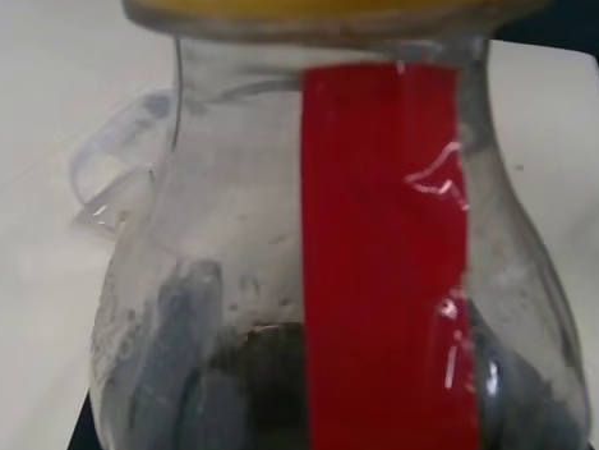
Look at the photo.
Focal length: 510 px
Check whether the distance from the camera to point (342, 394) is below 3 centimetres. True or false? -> false
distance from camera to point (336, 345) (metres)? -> 0.067
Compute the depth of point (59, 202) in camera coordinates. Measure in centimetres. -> 30.6
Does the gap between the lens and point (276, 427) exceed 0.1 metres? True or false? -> false
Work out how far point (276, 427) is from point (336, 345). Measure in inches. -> 0.5
